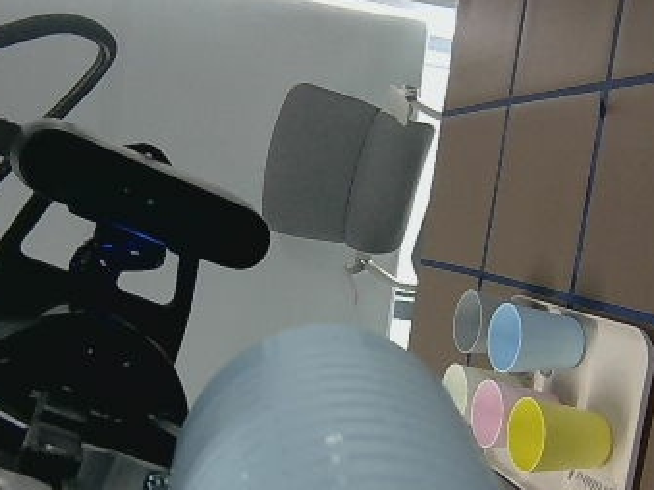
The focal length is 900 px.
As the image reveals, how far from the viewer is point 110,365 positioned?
263 mm

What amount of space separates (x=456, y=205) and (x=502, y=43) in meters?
0.242

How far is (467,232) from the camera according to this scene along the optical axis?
132.0cm

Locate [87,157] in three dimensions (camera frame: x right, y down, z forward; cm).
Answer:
(-6.9, -2.5, 25.8)

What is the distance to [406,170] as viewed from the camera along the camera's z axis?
2367mm

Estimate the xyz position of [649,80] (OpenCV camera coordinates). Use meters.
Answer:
(0.328, -0.167, 0.944)

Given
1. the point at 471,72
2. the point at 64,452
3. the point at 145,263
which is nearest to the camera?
the point at 64,452

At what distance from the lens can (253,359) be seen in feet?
0.592

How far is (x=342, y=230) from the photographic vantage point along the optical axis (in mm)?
2432

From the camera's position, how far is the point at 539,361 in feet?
3.175

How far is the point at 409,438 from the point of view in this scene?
14.0cm

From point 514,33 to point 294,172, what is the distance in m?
1.172

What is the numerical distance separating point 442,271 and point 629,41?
0.496 m

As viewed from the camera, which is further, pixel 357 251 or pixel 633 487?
pixel 357 251

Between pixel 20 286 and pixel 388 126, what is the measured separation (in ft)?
6.955

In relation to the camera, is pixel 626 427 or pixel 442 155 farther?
pixel 442 155

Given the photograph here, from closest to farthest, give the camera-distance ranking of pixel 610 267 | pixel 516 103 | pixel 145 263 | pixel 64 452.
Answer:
1. pixel 64 452
2. pixel 145 263
3. pixel 610 267
4. pixel 516 103

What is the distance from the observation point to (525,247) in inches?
45.16

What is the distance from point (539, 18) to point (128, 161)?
1.023m

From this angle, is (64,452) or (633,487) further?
(633,487)

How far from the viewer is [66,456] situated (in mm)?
179

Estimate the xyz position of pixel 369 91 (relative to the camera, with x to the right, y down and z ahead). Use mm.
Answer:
(110, -401, 2393)

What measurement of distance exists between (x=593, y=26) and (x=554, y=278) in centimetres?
29.2
